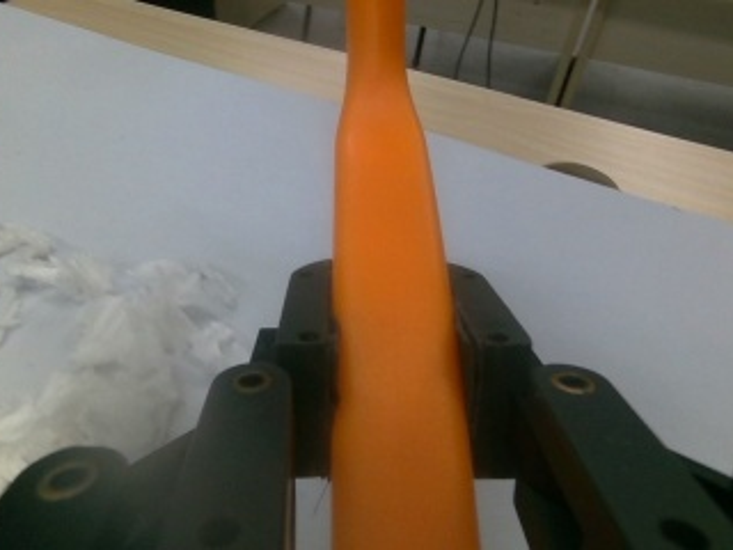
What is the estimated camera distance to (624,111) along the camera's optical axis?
4.293ft

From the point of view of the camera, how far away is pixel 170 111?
1.000 feet

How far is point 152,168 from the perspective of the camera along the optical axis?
0.878ft

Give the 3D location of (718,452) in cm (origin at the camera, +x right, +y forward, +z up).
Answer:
(12.1, 17.8, -6.1)

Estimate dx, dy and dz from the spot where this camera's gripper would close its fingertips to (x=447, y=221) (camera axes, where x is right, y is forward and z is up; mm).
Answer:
(37, 136, 33)

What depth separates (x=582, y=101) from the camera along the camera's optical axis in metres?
1.33

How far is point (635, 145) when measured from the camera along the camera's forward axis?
1.089ft

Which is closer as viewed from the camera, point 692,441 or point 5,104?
point 692,441

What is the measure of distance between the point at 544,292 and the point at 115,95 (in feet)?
0.95

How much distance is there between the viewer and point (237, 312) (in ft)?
0.68

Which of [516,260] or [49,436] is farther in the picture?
[516,260]

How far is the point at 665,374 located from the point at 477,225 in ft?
0.33

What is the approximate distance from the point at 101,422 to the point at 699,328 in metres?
0.24

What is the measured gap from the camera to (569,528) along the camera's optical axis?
0.06m

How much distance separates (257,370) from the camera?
0.07 metres

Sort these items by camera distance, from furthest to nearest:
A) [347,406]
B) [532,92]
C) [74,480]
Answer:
[532,92], [347,406], [74,480]

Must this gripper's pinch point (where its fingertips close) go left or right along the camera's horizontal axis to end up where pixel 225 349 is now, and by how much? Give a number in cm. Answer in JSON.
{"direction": "left", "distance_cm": 5.9}

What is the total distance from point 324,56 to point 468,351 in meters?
0.38

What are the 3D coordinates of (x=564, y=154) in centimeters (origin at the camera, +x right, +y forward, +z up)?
(12.5, 32.2, 7.6)

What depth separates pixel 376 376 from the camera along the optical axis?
7.9cm

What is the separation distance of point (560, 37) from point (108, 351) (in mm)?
1328

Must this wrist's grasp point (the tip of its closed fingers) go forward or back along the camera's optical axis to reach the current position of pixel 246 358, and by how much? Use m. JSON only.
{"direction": "forward", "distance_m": 0.080}

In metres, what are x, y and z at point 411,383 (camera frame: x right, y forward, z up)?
(0.007, 0.078, -0.017)

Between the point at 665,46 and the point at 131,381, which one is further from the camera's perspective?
the point at 665,46

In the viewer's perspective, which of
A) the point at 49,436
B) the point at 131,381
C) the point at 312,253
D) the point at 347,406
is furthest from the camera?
the point at 312,253

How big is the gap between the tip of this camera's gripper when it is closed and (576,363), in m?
0.12

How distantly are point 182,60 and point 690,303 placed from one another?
341mm
